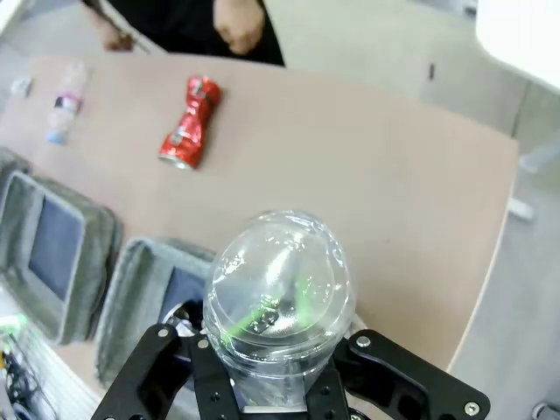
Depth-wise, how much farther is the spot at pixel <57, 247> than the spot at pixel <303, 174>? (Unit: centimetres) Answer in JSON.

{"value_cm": 13.2}

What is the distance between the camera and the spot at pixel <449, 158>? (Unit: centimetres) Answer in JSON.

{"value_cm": 35.6}

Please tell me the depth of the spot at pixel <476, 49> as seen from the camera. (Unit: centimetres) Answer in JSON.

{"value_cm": 124.8}

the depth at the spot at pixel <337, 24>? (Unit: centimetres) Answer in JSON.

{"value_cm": 153.4}

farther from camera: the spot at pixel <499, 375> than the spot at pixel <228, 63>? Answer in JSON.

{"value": true}

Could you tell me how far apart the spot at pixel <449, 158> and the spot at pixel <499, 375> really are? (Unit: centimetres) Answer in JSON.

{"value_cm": 108.9}

